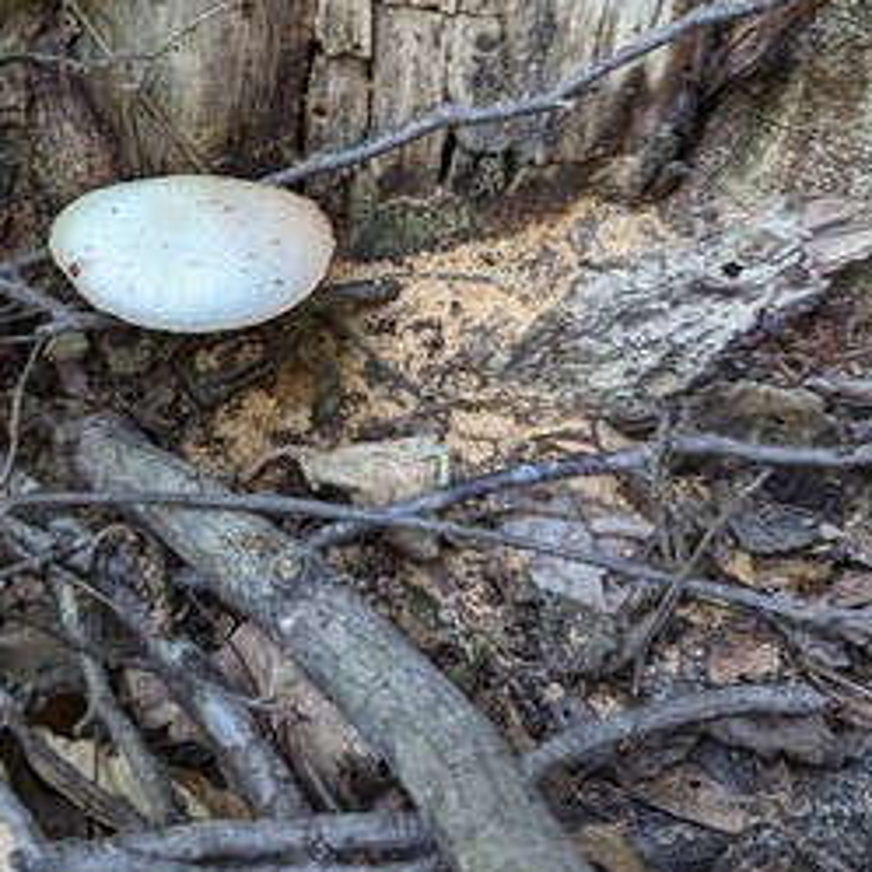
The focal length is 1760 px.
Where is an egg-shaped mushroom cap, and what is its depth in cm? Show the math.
Position in the image: (194, 250)
Edges: (50, 246), (330, 253)
Apparent span = √((330 − 50)² + (253 − 246)²) = 280 px
Real span ≈ 8.3 cm
Depth = focal length × real span / apparent span = 1760 × 8.3 / 280 = 52.2 cm
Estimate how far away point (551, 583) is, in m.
0.515
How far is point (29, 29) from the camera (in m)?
0.608
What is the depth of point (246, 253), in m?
0.518
